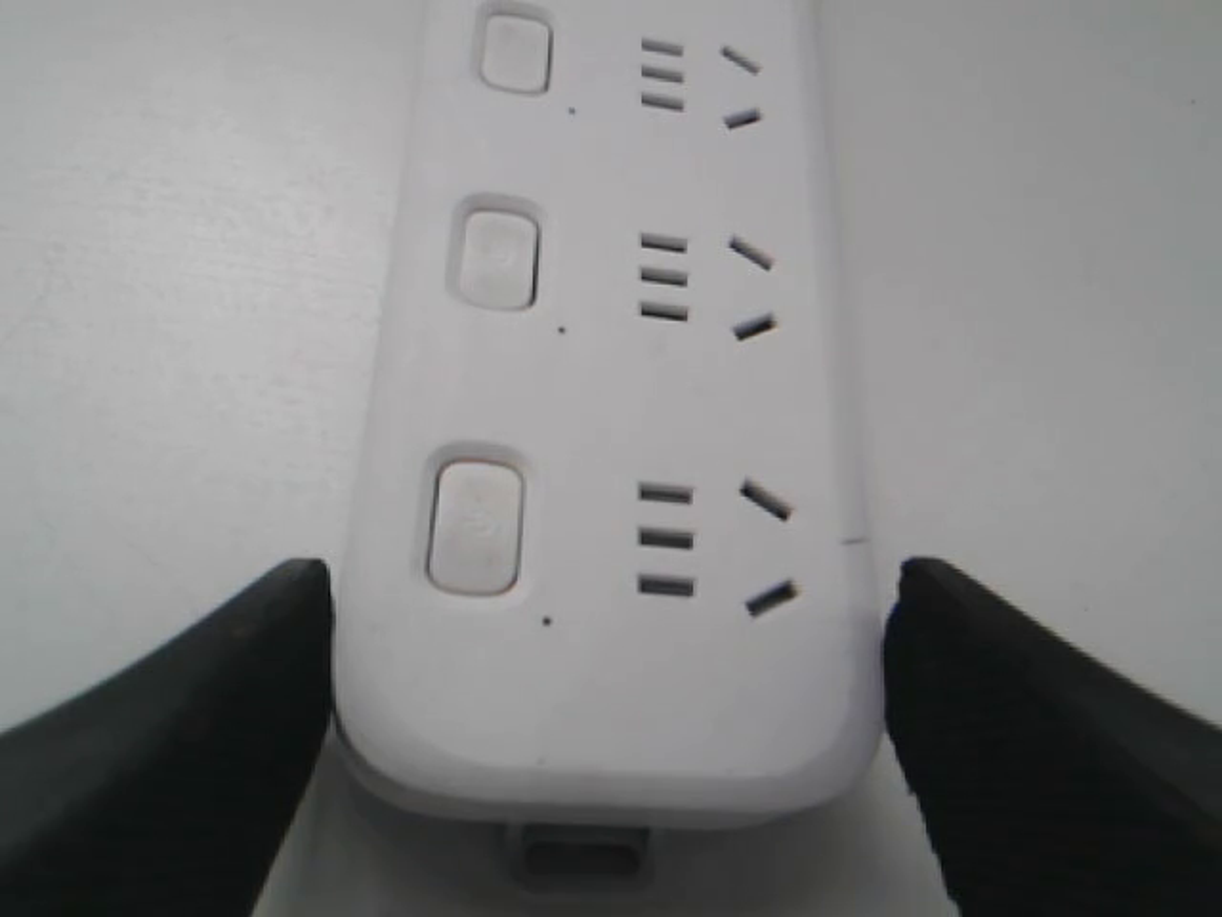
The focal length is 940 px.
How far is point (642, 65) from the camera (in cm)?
15.9
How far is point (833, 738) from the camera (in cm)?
10.0
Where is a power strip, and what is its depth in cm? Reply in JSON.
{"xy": [613, 707], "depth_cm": 10.9}
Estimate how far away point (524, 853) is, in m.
0.12
